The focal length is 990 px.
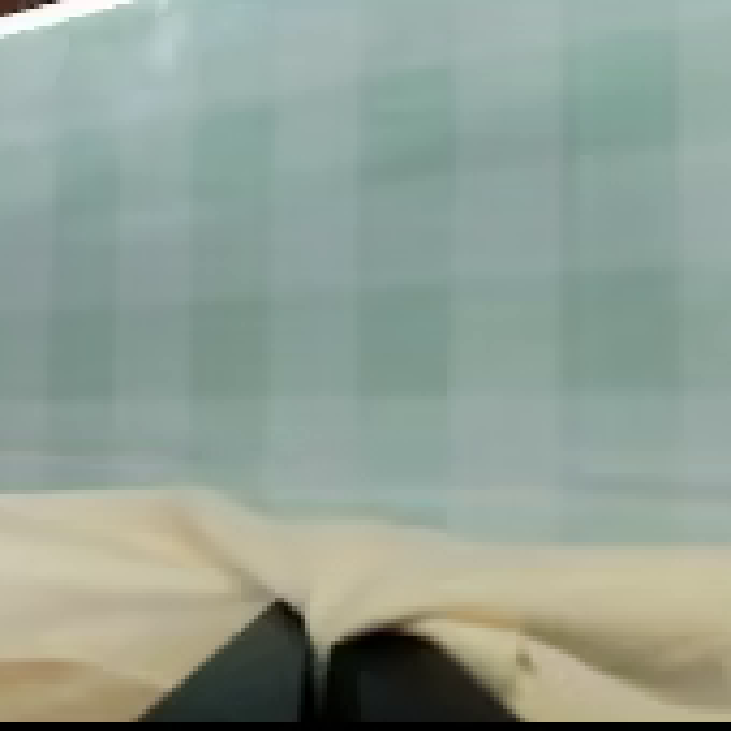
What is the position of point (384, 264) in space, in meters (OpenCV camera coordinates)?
(0.007, -0.038, 0.373)

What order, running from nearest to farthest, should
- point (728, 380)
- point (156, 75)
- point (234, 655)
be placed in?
point (234, 655), point (728, 380), point (156, 75)

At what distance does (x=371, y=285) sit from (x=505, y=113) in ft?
0.25

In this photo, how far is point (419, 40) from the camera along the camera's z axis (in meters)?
0.38

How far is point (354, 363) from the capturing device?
1.234 ft

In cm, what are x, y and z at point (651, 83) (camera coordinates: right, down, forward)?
(9.4, -9.3, 33.6)

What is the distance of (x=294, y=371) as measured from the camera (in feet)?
1.27

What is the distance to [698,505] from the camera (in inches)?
12.37

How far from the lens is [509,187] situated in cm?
35.4

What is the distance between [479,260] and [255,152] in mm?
110

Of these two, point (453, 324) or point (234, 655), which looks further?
point (453, 324)

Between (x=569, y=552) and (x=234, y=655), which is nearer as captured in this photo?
(x=234, y=655)

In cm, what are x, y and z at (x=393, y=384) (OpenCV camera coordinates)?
(1.0, 0.7, 36.8)

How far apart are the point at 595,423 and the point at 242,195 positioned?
0.563 ft

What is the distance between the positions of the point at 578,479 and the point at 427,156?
0.427 feet

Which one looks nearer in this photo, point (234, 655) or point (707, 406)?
point (234, 655)

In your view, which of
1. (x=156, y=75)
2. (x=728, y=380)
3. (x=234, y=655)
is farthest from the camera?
(x=156, y=75)

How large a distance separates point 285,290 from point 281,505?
85mm

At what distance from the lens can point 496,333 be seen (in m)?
0.35

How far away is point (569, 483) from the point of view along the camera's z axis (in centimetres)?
33.4

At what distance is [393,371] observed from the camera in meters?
0.37

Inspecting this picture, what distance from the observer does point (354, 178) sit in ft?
1.26

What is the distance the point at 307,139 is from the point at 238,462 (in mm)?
131
